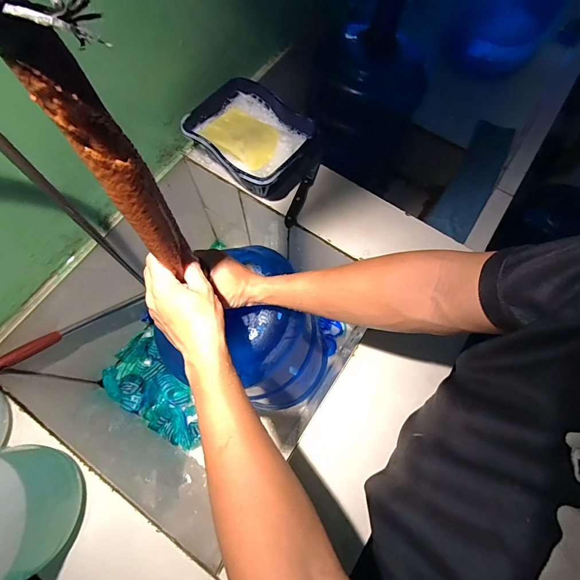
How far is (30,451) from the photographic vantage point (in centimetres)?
42.3

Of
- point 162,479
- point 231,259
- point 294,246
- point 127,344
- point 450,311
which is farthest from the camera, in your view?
point 127,344

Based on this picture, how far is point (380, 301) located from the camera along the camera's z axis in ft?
1.16

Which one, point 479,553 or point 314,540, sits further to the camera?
point 314,540

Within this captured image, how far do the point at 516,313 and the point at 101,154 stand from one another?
325mm

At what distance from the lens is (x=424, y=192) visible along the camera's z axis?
1.05 meters

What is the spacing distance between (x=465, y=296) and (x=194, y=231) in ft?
2.57

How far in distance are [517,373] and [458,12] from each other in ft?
3.31

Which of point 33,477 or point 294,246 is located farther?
point 294,246

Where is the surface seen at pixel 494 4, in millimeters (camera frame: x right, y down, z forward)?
(525, -735, 862)

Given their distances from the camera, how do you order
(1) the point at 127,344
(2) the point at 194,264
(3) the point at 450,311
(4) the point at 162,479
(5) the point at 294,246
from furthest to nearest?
(1) the point at 127,344 > (4) the point at 162,479 > (5) the point at 294,246 > (2) the point at 194,264 > (3) the point at 450,311

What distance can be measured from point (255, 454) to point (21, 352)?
0.51 metres

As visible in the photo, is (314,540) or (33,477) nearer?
(314,540)

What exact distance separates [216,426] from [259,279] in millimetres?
205

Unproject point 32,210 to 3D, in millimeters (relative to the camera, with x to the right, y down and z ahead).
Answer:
(-364, -113, 475)

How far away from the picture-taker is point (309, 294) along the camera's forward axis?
403mm

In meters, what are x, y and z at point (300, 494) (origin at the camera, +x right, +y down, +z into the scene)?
(0.009, 0.168, 0.275)

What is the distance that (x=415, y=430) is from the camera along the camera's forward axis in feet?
1.31

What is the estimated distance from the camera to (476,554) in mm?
197

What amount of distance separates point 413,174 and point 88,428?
3.603ft

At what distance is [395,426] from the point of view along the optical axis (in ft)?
1.62

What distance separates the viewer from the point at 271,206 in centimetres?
62.2

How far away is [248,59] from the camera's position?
0.69 m
